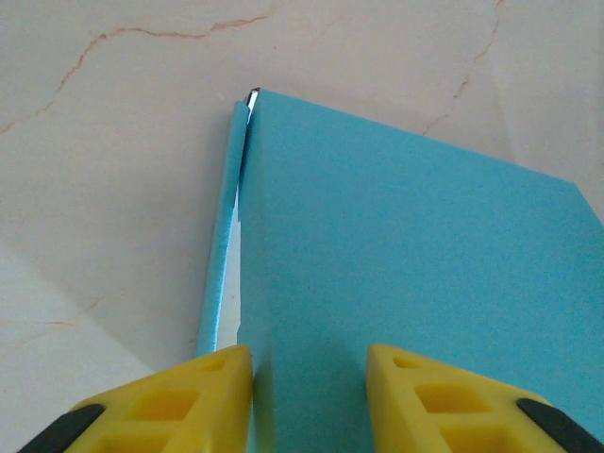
> What's the spatial distance between the spot at (42,377) and the spot at (497,131) in centimeters? Leave out the unit.
26.5
> Of the spot at (497,131) and the spot at (42,377), which lies nearer to the camera?
spot at (42,377)
> Any idea how far the spot at (299,115) is from the spot at (452,192) in centimeters? Leave out the unit.
7.0
> Which is closest to the camera between the spot at (536,23) and the spot at (452,192)?
spot at (452,192)
> How far does the camera sit from the spot at (155,376) in centimeters? Leave out the unit.
7.4
> Is the spot at (299,115) nearer than 9 cm to the camera or not?
No.
> I'd like the distance from the camera to the spot at (333,104). Use centimeters. Leave out the unit.
18.3
